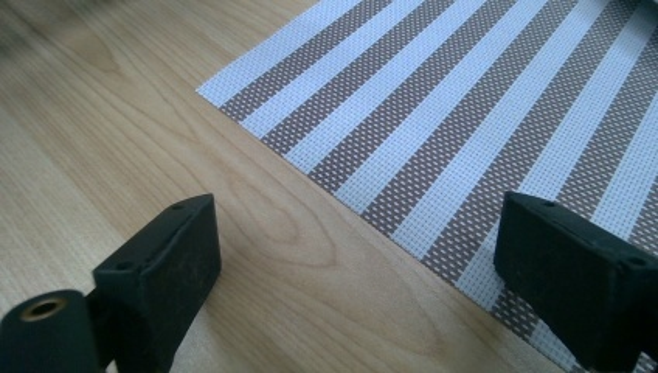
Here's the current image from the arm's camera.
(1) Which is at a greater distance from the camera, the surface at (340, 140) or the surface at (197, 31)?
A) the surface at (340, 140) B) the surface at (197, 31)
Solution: B) the surface at (197, 31)
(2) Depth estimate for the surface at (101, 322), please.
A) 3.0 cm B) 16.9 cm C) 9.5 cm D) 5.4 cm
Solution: D) 5.4 cm
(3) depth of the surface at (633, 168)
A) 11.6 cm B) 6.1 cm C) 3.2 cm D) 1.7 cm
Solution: A) 11.6 cm
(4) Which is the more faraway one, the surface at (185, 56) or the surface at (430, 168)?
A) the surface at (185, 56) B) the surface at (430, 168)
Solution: A) the surface at (185, 56)
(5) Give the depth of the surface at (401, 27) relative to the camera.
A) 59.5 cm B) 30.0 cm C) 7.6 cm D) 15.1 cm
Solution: D) 15.1 cm
